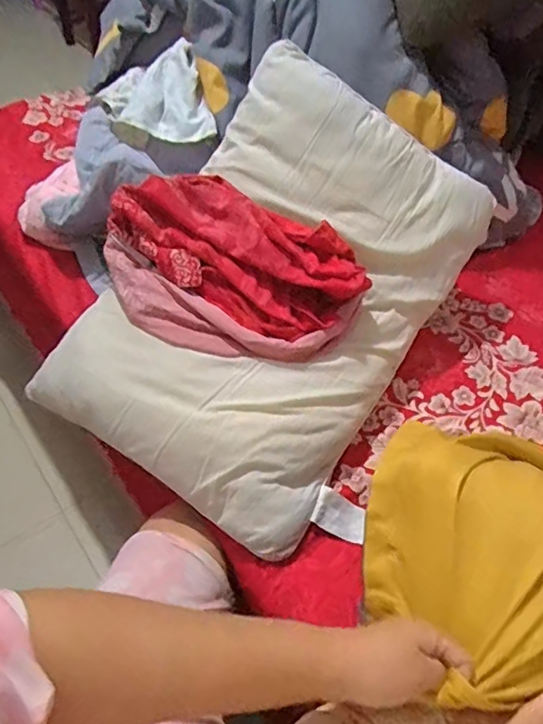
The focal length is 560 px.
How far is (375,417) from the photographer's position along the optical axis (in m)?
0.809

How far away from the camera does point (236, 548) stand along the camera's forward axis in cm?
67.4

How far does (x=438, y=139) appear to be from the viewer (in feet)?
2.893

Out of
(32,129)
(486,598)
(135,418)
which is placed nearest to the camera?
(486,598)

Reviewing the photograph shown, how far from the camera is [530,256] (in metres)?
1.047

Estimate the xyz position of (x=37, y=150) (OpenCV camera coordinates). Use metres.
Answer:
(-0.502, -0.454, 1.205)

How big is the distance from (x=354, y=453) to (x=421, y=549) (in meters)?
0.273

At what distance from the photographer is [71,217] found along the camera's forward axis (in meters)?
0.905

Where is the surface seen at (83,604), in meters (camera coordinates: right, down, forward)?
(-0.131, 0.169, 0.392)

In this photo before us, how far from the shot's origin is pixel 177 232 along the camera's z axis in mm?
746

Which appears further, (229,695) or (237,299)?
(237,299)

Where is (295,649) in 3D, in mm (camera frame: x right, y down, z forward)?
(16, 199, 390)

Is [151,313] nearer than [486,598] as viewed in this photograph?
No

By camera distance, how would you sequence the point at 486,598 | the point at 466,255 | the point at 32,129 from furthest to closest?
the point at 32,129 → the point at 466,255 → the point at 486,598

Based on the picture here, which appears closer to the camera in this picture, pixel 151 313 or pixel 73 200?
pixel 151 313

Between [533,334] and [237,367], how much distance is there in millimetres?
533

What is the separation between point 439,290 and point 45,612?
65.7 centimetres

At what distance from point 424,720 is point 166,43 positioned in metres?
1.050

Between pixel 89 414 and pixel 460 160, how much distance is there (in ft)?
2.275

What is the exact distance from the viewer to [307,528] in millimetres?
674

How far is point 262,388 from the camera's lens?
69.5 centimetres

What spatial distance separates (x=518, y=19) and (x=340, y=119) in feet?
1.150

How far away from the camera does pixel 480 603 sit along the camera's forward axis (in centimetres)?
45.4
